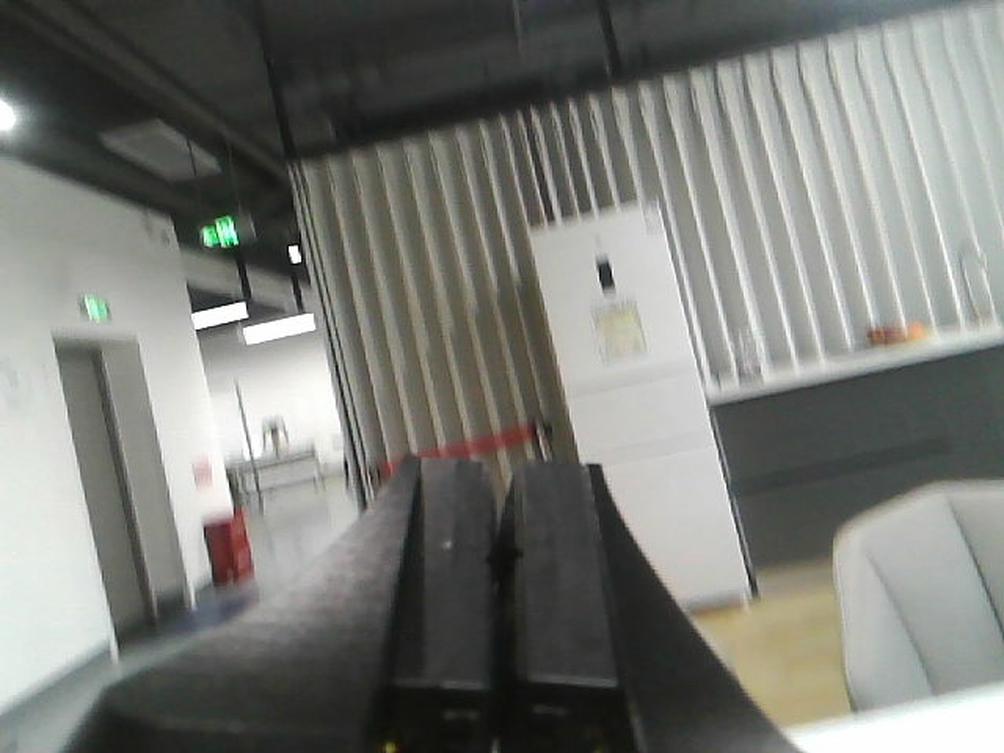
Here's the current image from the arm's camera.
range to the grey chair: 1059 mm
